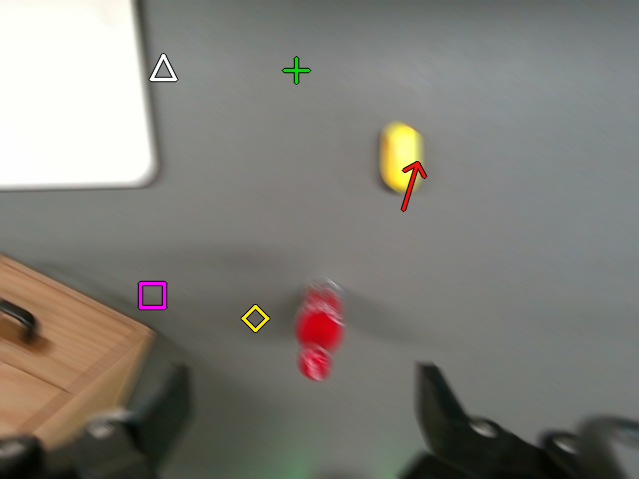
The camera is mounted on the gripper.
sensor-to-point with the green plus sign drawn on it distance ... 48.9 cm.
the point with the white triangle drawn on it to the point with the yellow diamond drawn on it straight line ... 36.5 cm.
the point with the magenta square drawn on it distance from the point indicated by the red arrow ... 42.3 cm.
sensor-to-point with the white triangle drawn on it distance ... 49.3 cm.
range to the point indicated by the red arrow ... 47.5 cm.
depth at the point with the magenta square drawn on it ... 57.0 cm.
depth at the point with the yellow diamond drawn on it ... 57.3 cm.
